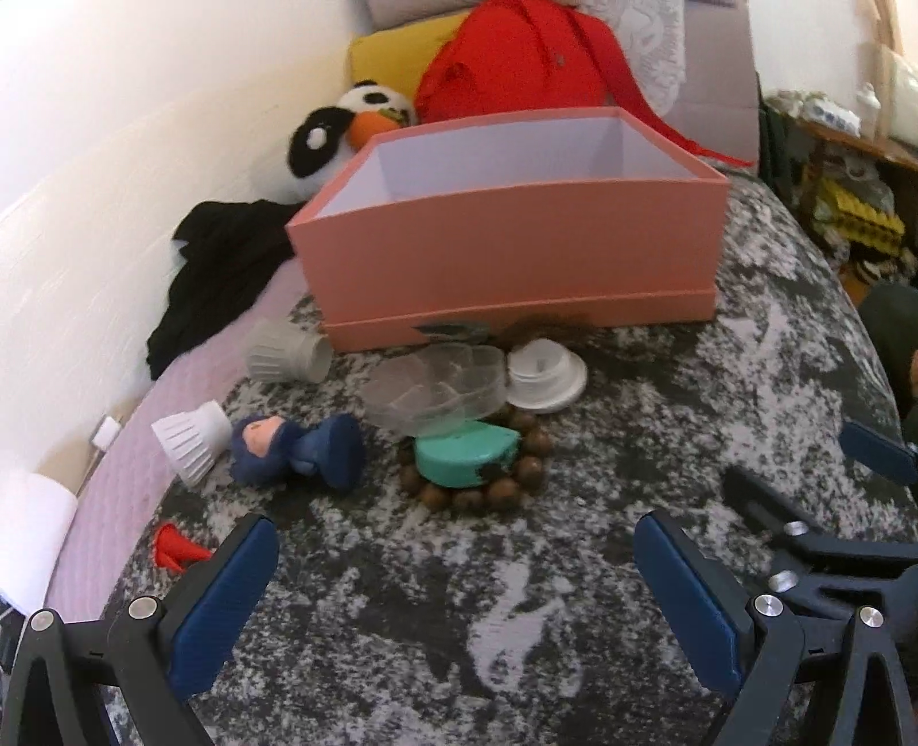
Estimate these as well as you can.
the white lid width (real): 0.059 metres
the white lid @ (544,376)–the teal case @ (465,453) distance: 0.084 metres
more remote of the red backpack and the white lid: the red backpack
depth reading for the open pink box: 0.268 metres
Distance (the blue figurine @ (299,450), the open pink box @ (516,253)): 0.212 metres
